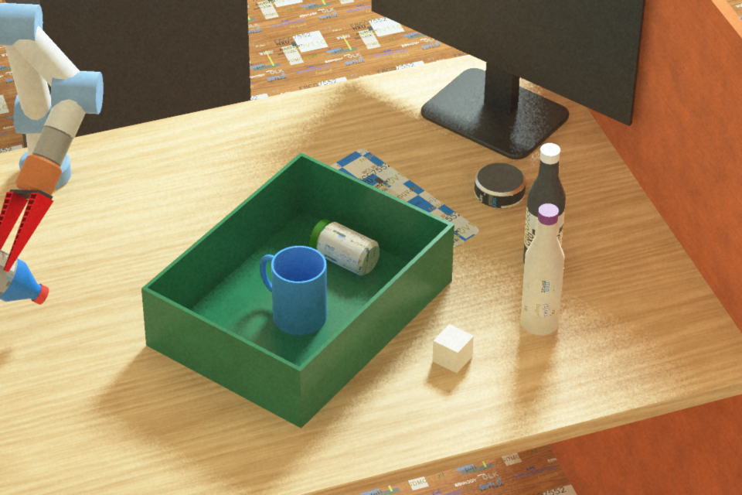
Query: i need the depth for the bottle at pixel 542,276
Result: That's 3.38 meters.
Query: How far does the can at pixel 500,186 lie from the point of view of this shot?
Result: The camera is 3.67 meters from the can at pixel 500,186.
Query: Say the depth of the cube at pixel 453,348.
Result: I'd say 3.37 meters.
